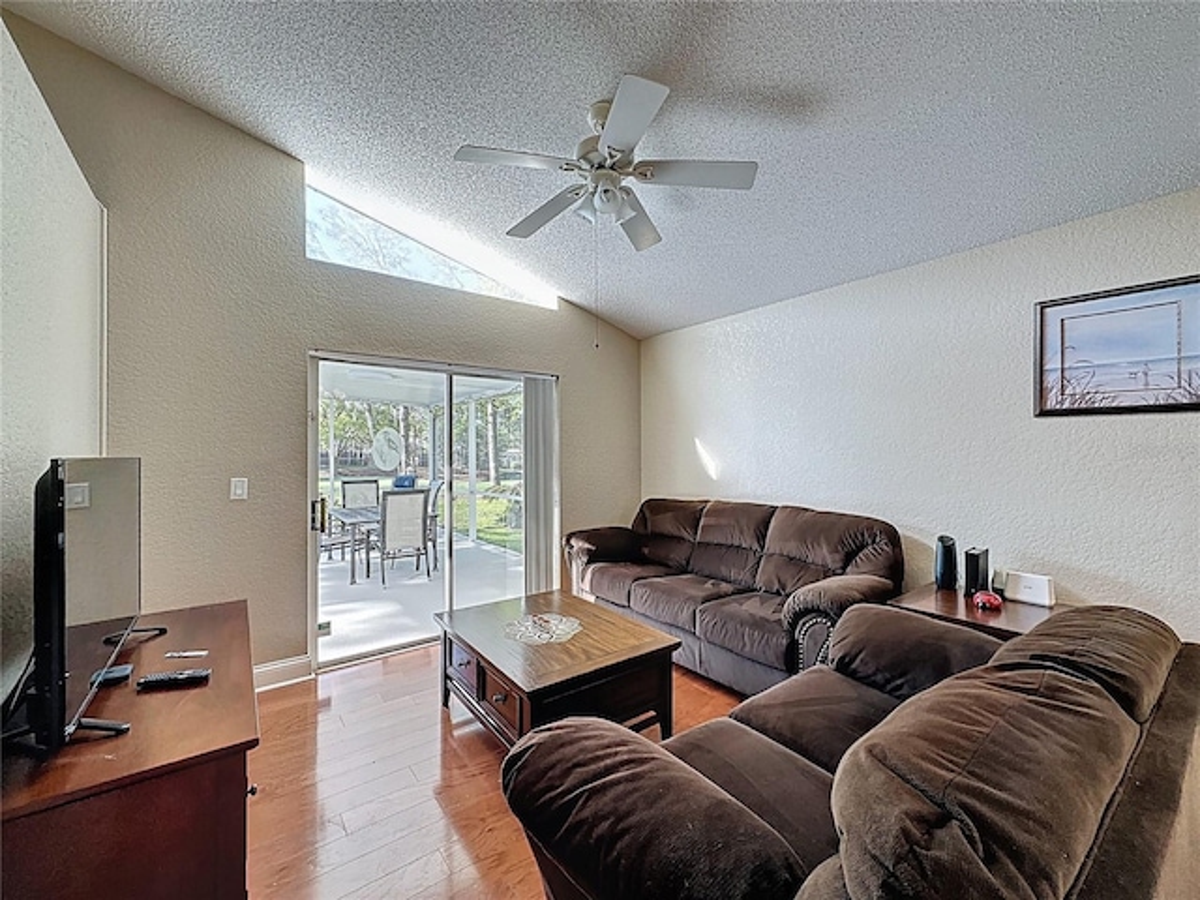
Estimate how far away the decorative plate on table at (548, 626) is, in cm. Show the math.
Edge pixels: (506, 632), (581, 625)
Actual size across the line of sight: about 37.7 cm
Size in pixels = sqrt((581 - 506)^2 + (632 - 625)^2) = 75 px
Focal length: about 520 px
Depth = focal length * actual size / size in pixels = 520 * 37.7 / 75 = 261.4 cm
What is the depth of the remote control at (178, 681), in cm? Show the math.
Edge pixels: (135, 684), (210, 677)
Actual size across the line of sight: about 22.6 cm
Size in pixels = sqrt((210 - 135)^2 + (684 - 677)^2) = 75 px
Depth = focal length * actual size / size in pixels = 520 * 22.6 / 75 = 156.7 cm
